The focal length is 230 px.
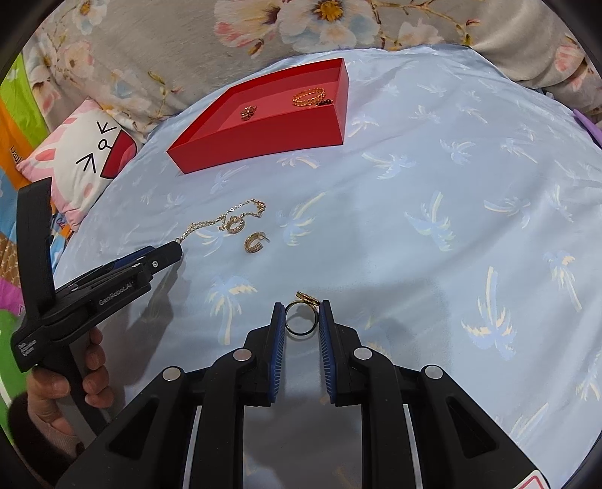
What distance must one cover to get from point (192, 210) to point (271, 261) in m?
0.139

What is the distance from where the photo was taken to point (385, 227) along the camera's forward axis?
6.26 inches

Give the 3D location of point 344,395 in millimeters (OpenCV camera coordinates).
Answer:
(14, 47, 66)

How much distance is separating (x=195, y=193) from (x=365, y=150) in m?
0.206

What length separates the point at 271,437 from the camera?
0.336 feet

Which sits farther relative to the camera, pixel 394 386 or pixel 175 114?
pixel 175 114

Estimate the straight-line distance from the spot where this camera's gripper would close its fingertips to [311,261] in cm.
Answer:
4.4

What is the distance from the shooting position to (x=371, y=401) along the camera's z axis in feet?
0.185

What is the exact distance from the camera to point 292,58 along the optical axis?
1.368 feet

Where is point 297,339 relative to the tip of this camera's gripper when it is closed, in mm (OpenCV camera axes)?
(-4, 15, 4)

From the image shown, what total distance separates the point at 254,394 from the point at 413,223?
147mm

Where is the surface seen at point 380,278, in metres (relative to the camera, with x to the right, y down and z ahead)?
(0.049, 0.016, 0.139)

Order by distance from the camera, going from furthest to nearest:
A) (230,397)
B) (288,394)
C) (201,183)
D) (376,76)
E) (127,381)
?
(376,76)
(201,183)
(127,381)
(288,394)
(230,397)

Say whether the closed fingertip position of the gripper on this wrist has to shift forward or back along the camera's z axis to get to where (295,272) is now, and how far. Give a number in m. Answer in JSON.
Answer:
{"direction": "forward", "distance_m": 0.031}

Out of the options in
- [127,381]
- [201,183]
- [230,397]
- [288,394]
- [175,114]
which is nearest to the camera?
[230,397]

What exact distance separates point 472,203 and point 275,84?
16.43 inches

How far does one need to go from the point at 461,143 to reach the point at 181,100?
700 millimetres

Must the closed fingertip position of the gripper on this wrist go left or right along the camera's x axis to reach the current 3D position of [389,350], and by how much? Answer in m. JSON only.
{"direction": "right", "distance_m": 0.047}

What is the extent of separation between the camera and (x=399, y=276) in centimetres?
13.6

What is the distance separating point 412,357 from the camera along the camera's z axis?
10.8cm

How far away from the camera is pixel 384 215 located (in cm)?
16.5

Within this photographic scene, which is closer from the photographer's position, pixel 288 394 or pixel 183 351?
pixel 288 394

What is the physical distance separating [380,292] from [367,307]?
0.041 feet

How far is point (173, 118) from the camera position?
1.723ft

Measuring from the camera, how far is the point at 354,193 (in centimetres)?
18.6

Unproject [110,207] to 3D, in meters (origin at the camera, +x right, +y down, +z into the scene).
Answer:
(-0.425, -0.100, 0.378)
